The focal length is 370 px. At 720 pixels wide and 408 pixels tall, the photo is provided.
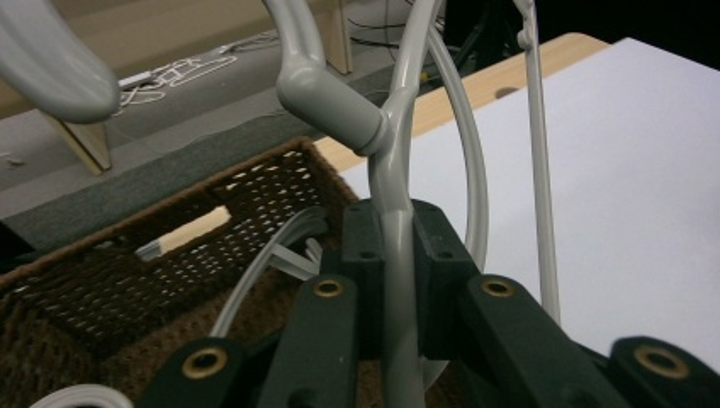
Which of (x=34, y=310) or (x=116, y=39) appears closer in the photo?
(x=34, y=310)

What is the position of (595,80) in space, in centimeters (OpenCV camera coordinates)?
(34.8, -18.2, 54.1)

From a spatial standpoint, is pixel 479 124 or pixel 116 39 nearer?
pixel 479 124

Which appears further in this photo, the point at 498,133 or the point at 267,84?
the point at 267,84

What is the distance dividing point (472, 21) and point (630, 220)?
1.243 metres

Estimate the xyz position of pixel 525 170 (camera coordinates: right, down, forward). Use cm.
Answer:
(19.8, -4.0, 43.9)

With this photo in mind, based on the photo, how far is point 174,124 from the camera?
165.7cm

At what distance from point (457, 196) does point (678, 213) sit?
0.227m

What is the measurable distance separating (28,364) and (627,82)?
0.735 m

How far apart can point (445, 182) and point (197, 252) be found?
0.914ft

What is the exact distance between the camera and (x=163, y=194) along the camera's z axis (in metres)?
1.391

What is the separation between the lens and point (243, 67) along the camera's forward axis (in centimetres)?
192.5

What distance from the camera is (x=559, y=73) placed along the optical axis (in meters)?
0.558

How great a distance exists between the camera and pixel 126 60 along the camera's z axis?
1280 millimetres

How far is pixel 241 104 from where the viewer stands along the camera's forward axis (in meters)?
1.713

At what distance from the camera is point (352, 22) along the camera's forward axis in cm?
200.6

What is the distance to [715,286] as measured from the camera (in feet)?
1.086
